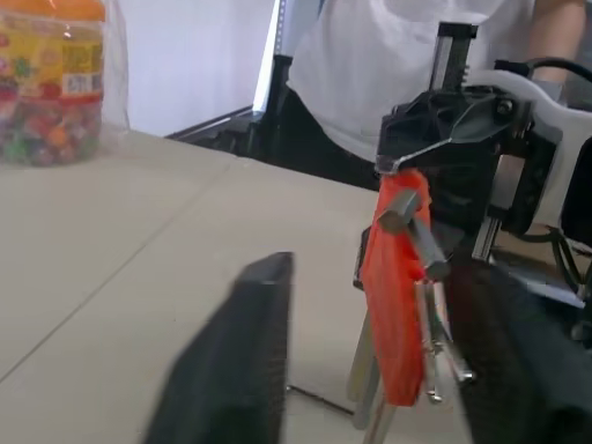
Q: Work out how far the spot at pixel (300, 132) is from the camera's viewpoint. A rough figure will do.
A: 0.91 meters
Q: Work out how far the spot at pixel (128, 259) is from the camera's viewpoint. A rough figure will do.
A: 0.45 meters
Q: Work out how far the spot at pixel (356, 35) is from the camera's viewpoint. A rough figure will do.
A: 0.77 meters
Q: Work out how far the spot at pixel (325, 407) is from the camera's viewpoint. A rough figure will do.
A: 0.32 meters
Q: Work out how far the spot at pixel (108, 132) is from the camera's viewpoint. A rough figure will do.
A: 0.68 meters
